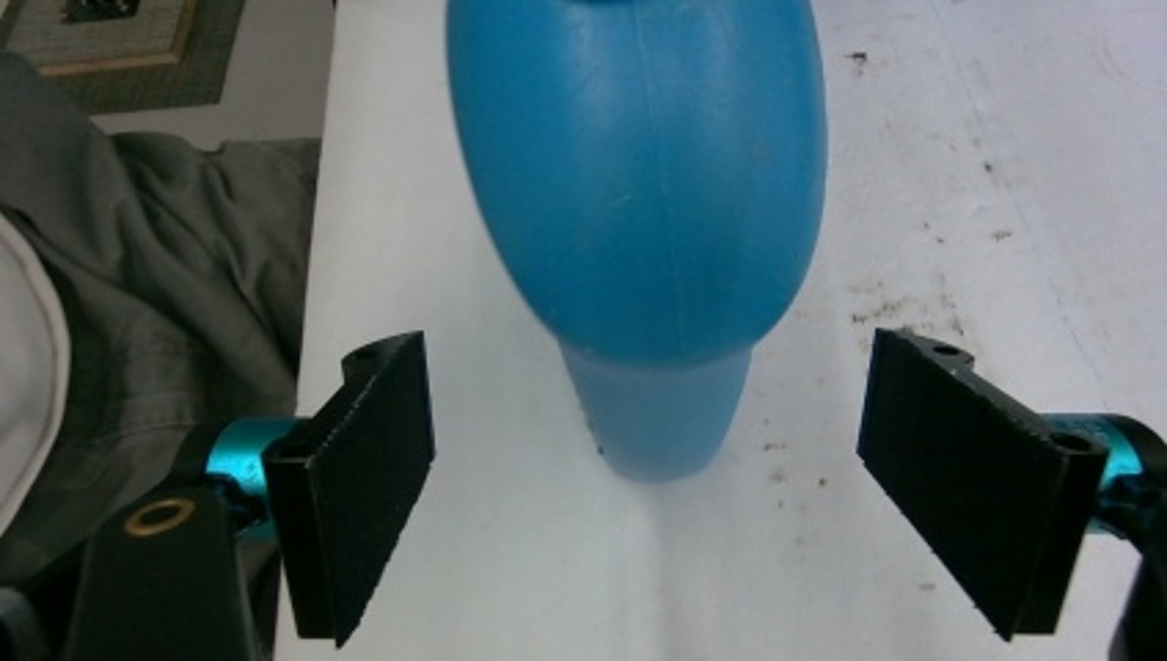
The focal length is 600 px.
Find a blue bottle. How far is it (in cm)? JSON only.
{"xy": [637, 103], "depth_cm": 7.0}
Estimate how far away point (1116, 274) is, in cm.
22.4
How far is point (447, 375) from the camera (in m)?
0.242
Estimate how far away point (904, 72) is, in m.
0.268
